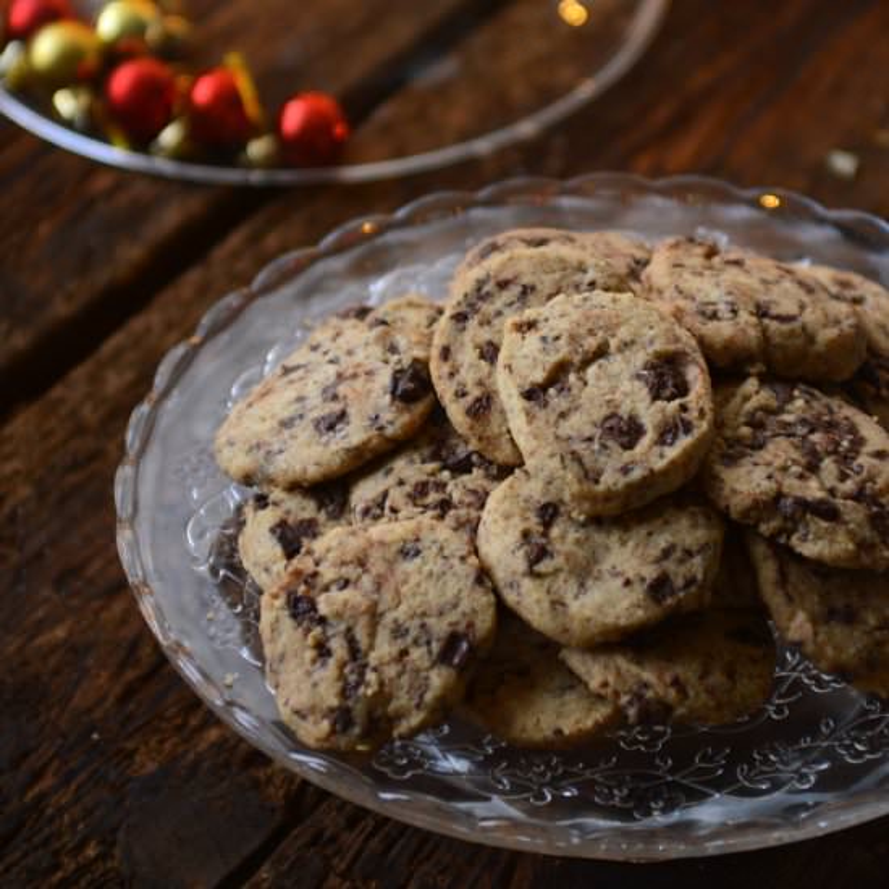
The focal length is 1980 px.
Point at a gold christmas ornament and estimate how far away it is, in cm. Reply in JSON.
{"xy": [63, 54], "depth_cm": 67.3}
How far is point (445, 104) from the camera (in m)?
0.686
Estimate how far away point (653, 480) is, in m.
0.457
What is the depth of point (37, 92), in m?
0.681
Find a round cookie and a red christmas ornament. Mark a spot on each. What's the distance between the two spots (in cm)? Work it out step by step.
Round cookie: at (375, 632), depth ≈ 46.0 cm
Red christmas ornament: at (141, 97), depth ≈ 66.1 cm
Offset across the image ≈ 18.1 cm
Depth offset = 66.1 - 46.0 = 20.1 cm
Distance = √(offset across the image² + depth offset²) = √(18.1² + 20.1²) = 27.0 cm
